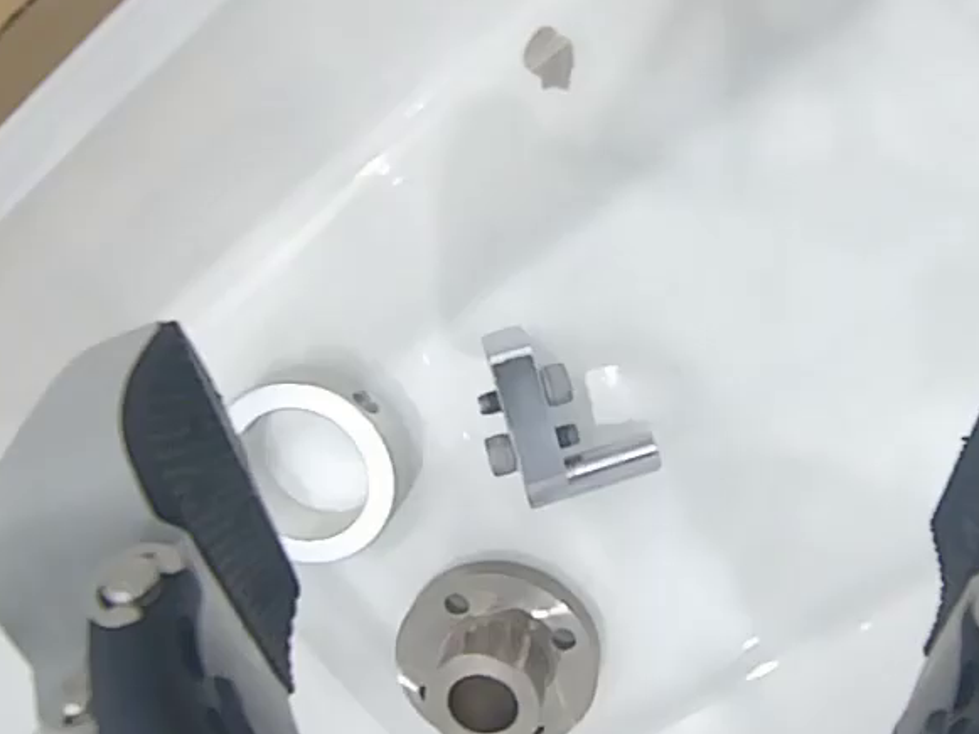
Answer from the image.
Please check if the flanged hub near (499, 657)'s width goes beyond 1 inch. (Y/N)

Y

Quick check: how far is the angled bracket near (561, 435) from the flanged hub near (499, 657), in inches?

2.4 inches

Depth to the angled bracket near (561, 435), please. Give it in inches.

7.5 inches

